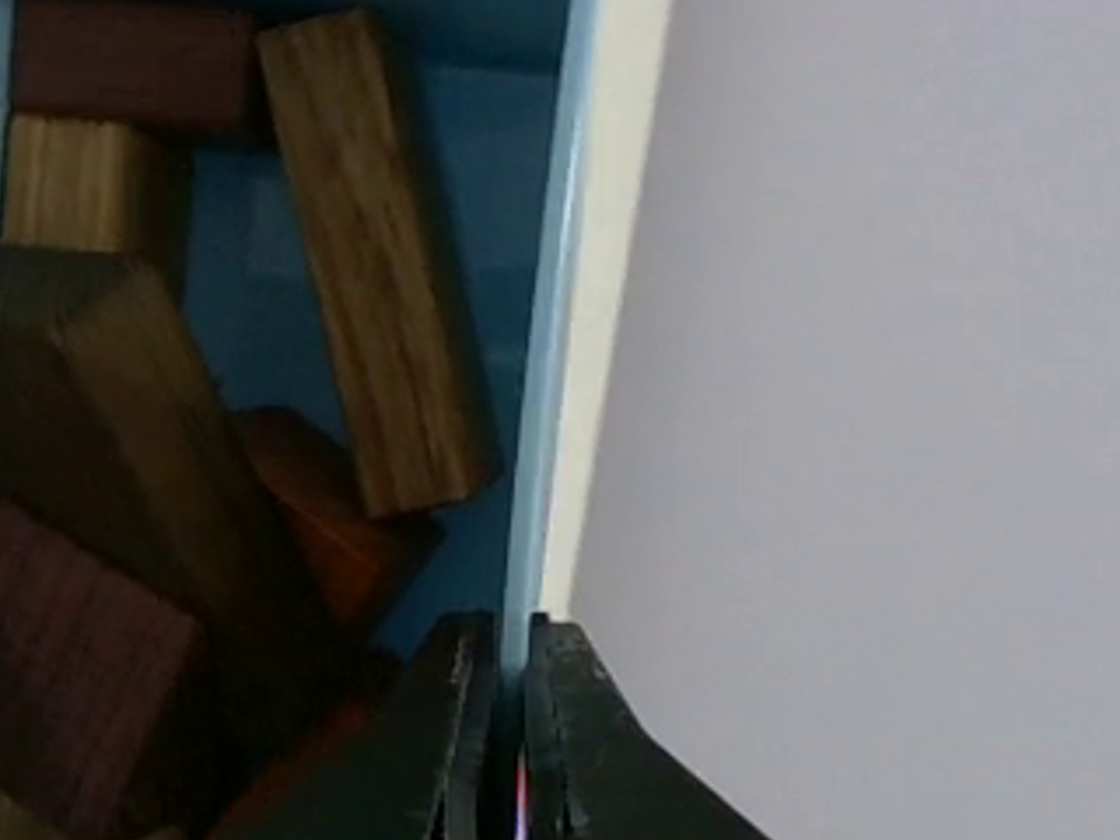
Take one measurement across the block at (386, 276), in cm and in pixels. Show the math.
Physical size ≈ 5.5 cm
Endpoints: (326, 19), (440, 507)
Size in the image = √((440 - 326)² + (507 - 19)²) = 501 px
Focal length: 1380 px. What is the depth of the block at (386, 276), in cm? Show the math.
Distance = focal length × physical size / size in the image = 1380 × 5.5 / 501 = 15.1 cm
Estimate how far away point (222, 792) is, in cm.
16.2
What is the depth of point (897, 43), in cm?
55.0
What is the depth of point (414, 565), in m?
0.17
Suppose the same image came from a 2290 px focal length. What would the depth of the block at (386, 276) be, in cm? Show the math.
Distance = focal length × physical size / size in the image = 2290 × 5.5 / 501 = 25.1 cm
